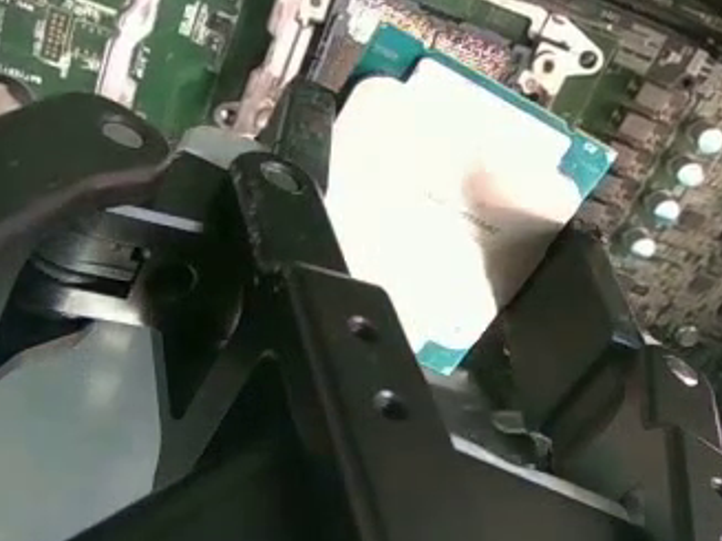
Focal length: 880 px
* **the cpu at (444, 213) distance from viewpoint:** 14.4 cm.
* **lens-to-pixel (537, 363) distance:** 14.0 cm.
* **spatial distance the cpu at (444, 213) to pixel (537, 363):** 2.9 cm.
